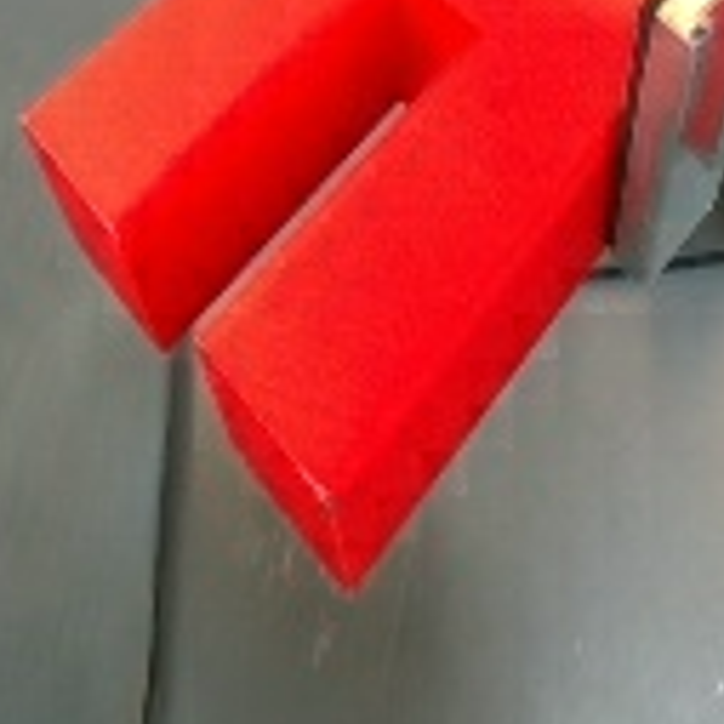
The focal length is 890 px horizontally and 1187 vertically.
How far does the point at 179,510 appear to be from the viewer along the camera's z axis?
12.28 inches

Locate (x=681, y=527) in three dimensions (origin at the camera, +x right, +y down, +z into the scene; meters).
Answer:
(0.106, 0.041, 0.291)

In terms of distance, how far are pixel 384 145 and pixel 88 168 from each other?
0.040 metres

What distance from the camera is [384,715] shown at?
278 millimetres

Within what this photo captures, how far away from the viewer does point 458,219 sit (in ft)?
0.380

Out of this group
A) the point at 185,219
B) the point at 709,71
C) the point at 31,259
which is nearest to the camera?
the point at 709,71

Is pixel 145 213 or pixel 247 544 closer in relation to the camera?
pixel 145 213

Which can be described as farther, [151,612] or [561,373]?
[561,373]

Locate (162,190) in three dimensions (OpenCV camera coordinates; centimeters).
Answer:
(-2.7, -1.8, 12.3)

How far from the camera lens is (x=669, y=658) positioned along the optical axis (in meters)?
0.275

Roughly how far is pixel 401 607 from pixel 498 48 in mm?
188

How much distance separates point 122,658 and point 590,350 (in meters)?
0.173

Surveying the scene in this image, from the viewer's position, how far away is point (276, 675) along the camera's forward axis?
28.6 cm

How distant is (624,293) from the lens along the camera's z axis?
12.96 inches

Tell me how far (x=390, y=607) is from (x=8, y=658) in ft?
0.358

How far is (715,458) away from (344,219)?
0.731ft

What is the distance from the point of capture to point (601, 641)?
0.279 meters

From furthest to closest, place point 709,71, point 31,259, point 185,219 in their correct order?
point 31,259
point 185,219
point 709,71

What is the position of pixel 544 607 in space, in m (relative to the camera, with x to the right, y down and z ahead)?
(0.058, 0.058, 0.285)

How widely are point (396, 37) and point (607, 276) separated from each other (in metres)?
0.211

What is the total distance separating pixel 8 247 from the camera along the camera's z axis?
0.296 meters

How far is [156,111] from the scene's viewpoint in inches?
4.98

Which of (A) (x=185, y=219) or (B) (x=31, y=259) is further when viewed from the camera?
(B) (x=31, y=259)
